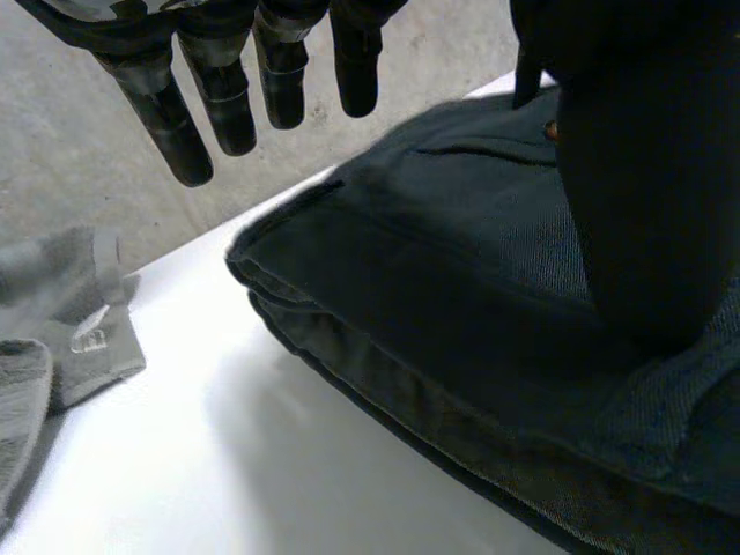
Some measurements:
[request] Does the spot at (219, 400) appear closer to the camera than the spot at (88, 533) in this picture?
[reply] nope
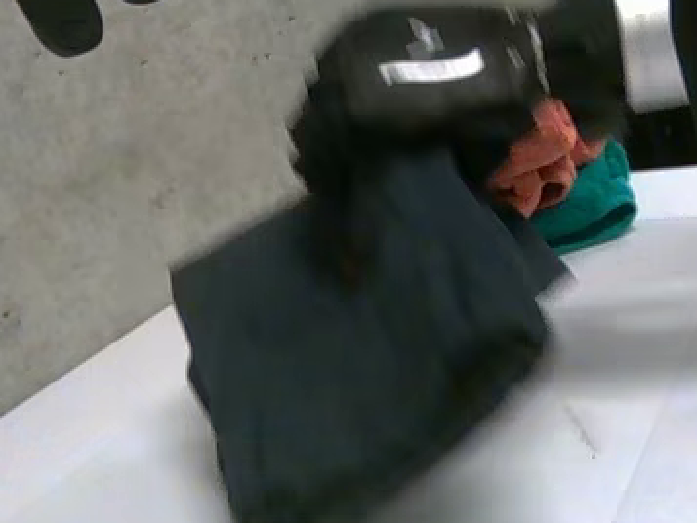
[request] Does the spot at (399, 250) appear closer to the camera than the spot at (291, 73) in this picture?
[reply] yep
